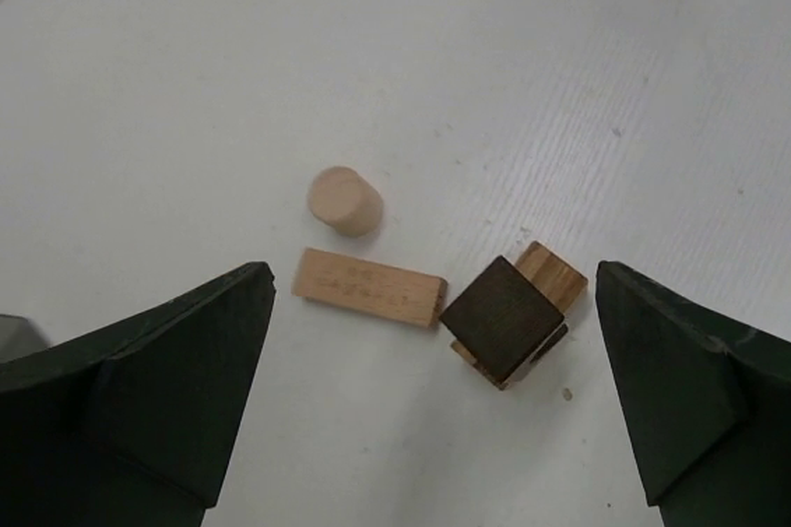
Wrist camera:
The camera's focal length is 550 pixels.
1. Is the mid-brown rectangular block at [337, 280] less than 280 mm from the gripper's fingertips?
yes
